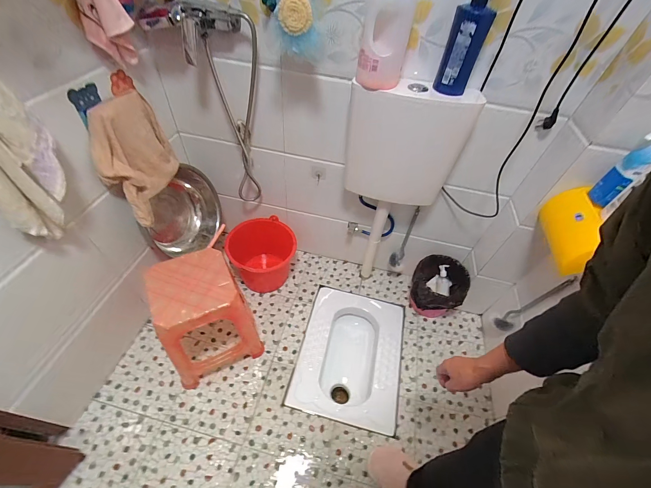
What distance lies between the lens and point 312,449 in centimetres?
101.3

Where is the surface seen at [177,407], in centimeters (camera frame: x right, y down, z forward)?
(-54.8, 60.5, 105.3)

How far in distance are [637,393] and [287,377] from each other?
1.146 meters

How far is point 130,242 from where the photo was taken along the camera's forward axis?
98.5cm

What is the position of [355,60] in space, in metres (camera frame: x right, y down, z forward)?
(0.093, -0.577, 0.897)

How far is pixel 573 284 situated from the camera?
893mm

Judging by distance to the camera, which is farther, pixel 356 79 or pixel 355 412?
pixel 355 412

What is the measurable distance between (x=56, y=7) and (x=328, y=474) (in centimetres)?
149.7

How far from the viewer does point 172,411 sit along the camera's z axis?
1.044 m

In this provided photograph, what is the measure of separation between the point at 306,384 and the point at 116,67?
1.243 meters

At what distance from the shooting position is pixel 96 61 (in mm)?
769

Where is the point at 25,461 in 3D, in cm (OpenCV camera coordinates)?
(-77.7, 56.2, 73.8)

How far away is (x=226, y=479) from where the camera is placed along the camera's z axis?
943 mm

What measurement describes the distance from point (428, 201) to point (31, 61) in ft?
3.798

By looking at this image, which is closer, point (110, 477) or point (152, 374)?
point (110, 477)

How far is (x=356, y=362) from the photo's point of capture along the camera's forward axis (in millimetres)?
1373

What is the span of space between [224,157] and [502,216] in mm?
1170

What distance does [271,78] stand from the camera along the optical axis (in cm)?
93.1

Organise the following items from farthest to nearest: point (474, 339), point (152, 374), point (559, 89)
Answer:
point (474, 339), point (152, 374), point (559, 89)

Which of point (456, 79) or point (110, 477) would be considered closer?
point (456, 79)

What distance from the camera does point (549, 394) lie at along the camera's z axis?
38.7cm

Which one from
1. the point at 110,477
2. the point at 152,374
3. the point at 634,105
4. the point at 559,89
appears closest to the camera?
the point at 634,105

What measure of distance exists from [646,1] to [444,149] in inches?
20.07
